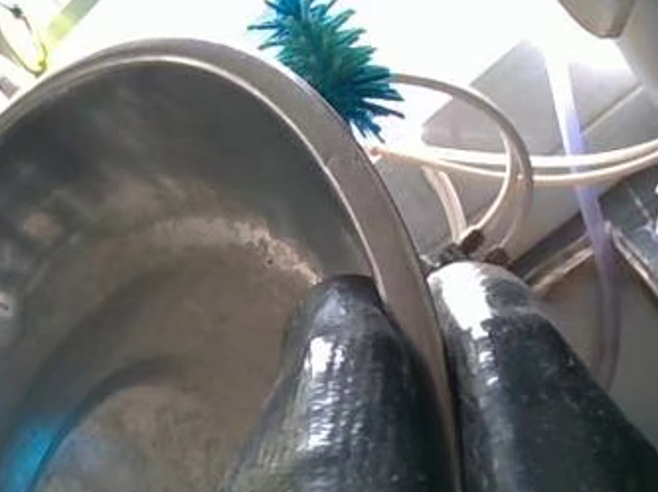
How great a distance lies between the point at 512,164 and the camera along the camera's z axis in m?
0.380

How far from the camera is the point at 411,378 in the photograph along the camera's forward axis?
79 millimetres

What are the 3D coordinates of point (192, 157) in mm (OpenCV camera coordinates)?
(-27, -17, 157)

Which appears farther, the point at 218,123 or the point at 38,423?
the point at 38,423

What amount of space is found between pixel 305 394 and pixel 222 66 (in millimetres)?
71

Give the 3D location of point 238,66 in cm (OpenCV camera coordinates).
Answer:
(-1.4, -2.7, 12.2)

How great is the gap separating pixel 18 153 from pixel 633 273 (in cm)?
37.3

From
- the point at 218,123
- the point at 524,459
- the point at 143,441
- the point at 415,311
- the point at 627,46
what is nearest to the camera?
the point at 524,459

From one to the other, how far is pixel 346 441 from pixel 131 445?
0.408 ft

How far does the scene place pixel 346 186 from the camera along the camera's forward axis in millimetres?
98

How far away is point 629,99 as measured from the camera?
0.499m

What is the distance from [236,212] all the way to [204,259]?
0.052 ft

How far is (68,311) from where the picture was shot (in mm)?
194

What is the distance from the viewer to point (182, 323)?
17.1 centimetres

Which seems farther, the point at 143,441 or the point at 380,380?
the point at 143,441

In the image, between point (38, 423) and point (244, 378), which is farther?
point (38, 423)

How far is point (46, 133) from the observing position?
174mm

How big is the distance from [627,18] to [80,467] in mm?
322

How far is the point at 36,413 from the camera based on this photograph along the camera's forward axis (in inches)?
7.71

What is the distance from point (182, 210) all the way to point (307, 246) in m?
0.040

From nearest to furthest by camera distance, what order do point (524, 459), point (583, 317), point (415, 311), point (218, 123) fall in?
point (524, 459) → point (415, 311) → point (218, 123) → point (583, 317)

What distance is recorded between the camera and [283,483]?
0.060 meters

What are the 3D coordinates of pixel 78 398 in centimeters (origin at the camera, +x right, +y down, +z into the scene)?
(-6.1, 3.7, 19.0)
